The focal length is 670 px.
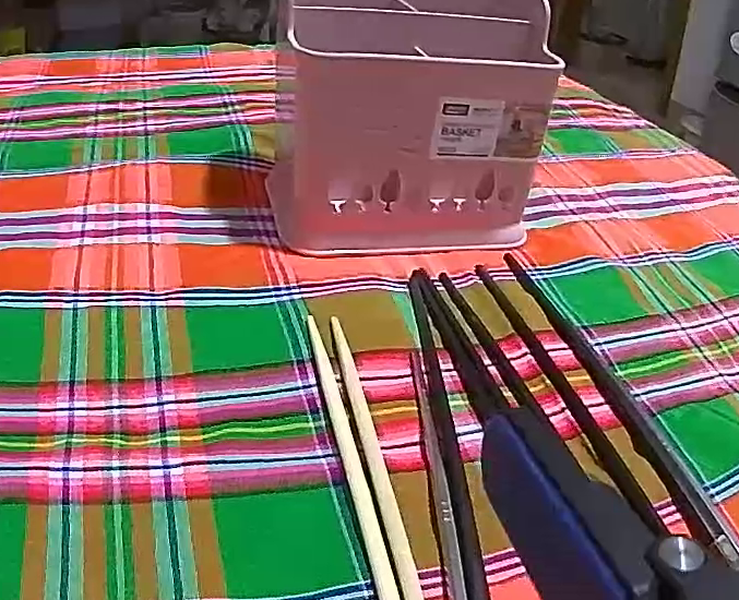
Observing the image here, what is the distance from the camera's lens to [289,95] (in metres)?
0.328

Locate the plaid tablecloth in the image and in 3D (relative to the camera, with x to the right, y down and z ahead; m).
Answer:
[30, 318], at (-0.152, 0.011, 0.276)

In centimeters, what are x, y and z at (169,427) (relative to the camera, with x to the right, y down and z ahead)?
(-7.5, 5.0, 24.7)

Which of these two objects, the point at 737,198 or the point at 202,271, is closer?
the point at 202,271

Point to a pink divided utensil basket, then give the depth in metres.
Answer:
(412, 110), 0.325 metres

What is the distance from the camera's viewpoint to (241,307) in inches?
12.20

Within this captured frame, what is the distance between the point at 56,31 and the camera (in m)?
1.450

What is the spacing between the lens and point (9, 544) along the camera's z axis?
188 millimetres

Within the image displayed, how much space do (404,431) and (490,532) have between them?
0.185 ft

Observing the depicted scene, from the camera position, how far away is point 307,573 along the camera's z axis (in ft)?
0.674

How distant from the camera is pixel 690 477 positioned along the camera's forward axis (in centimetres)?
25.5

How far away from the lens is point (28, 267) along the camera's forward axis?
0.990 feet

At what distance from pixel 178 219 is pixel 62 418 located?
0.152m

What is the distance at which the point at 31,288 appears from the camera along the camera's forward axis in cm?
29.1

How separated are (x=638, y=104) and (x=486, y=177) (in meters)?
3.190

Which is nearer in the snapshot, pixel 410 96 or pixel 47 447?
pixel 47 447

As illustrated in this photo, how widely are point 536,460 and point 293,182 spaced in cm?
26.8

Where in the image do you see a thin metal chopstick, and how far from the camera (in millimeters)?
[450,568], 212 millimeters

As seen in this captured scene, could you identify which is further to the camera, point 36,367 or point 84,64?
point 84,64

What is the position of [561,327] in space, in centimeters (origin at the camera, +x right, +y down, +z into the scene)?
(9.6, 1.5, 32.7)
